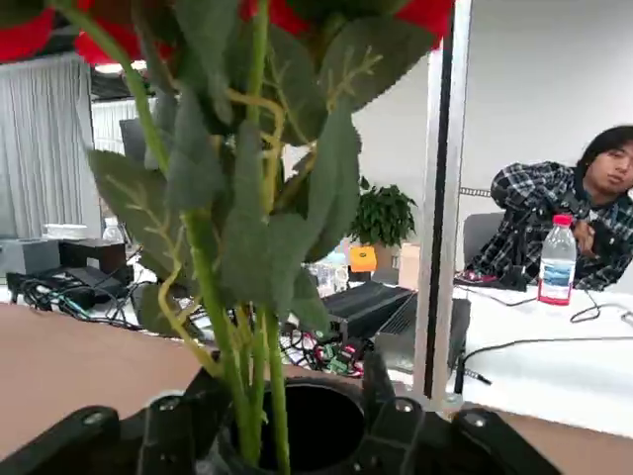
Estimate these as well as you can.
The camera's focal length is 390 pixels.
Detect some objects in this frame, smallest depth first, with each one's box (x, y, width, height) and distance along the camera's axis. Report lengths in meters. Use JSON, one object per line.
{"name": "green potted plant", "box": [0, 0, 453, 474], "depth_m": 0.109}
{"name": "red artificial rose", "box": [74, 0, 67, 65], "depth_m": 0.126}
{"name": "black electronic device", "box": [374, 294, 97, 79], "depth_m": 0.608}
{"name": "black electronic device", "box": [323, 281, 89, 61], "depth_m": 0.711}
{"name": "clear plastic bottle", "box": [538, 215, 39, 91], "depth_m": 0.810}
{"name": "black electronic device", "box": [63, 267, 64, 34], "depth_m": 0.899}
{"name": "gray box", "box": [2, 238, 58, 37], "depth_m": 0.995}
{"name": "orange box", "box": [350, 246, 27, 26], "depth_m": 1.135}
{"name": "clear plastic bottle", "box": [102, 217, 22, 26], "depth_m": 1.164}
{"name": "gray chair", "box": [463, 212, 41, 53], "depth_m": 1.937}

